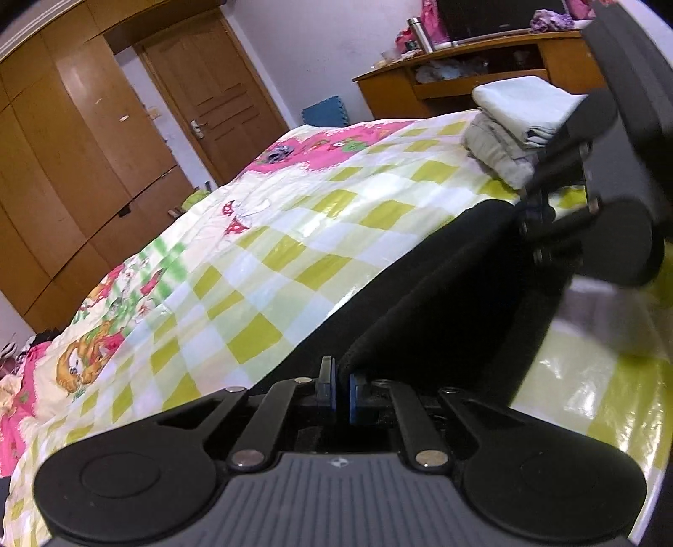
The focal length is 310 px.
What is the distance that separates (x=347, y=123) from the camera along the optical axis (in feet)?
6.89

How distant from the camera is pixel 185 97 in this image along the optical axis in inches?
78.10

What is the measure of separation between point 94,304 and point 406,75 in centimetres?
145.2

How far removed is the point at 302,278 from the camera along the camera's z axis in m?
0.36

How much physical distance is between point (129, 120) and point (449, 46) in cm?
191.0

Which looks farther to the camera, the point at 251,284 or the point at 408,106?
the point at 408,106

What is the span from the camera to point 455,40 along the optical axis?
98.7 cm

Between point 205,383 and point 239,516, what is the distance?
285 mm

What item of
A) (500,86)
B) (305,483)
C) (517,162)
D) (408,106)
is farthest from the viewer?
(408,106)

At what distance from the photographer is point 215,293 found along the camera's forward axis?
0.44 metres

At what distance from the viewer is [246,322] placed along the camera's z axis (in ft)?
1.14

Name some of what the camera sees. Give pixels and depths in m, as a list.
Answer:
- checked bed (294, 235): 0.444 m
- black pants (442, 294): 0.149 m

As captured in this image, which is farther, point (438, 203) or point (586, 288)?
point (438, 203)

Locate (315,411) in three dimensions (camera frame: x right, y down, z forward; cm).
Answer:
(-0.8, 3.9, 9.9)

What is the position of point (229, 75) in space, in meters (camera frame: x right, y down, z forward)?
(-0.956, -1.903, 2.120)

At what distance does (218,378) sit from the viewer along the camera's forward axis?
0.29m

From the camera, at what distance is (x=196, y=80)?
1.97 m

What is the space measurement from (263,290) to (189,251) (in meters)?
0.34
